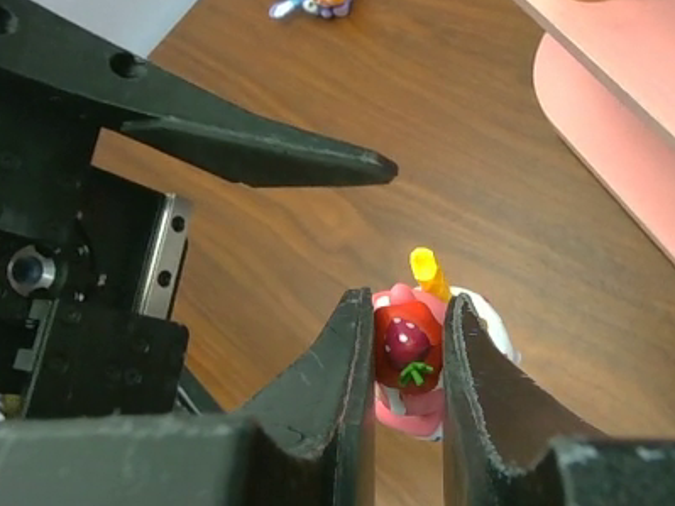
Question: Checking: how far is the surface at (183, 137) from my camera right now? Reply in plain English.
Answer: About 19.2 centimeters.

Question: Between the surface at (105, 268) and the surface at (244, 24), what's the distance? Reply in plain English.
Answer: That's roughly 60.1 centimeters.

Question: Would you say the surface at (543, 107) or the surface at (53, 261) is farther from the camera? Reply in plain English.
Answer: I think the surface at (543, 107).

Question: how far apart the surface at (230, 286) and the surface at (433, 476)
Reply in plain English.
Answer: Around 25.4 centimeters.

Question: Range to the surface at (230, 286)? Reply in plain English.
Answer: Somewhere near 59.9 centimeters.

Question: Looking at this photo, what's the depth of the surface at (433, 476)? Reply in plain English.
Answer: That's 43.3 centimeters.

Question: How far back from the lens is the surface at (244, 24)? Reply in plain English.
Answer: Around 76.6 centimeters.

